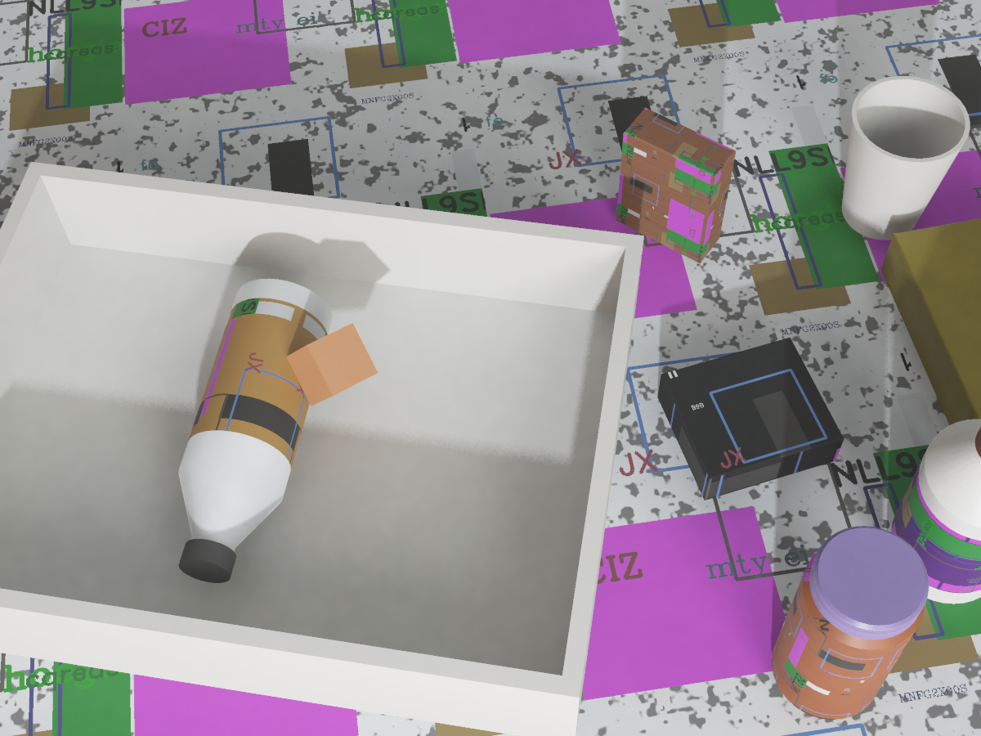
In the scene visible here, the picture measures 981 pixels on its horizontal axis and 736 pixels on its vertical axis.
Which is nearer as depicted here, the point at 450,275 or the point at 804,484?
the point at 804,484

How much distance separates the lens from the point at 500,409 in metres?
0.888

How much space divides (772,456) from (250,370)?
31.4cm

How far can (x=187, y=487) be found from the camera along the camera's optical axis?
809 mm

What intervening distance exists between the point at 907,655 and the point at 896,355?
0.206m

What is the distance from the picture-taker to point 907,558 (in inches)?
27.18

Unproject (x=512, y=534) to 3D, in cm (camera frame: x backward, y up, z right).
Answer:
(-84.1, -10.0, 1.3)

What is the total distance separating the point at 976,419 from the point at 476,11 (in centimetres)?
52.1

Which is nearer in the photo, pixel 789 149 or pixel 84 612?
pixel 84 612

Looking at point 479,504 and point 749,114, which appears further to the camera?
point 749,114

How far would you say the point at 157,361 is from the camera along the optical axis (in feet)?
2.996

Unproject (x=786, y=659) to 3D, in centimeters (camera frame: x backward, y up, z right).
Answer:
(-75.3, -15.7, 15.9)

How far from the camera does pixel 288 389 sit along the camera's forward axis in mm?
837

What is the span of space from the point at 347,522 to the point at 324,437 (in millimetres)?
62

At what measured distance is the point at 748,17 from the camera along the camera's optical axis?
1078 mm

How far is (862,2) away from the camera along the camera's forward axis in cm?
108.5

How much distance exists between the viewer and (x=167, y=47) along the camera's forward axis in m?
1.073
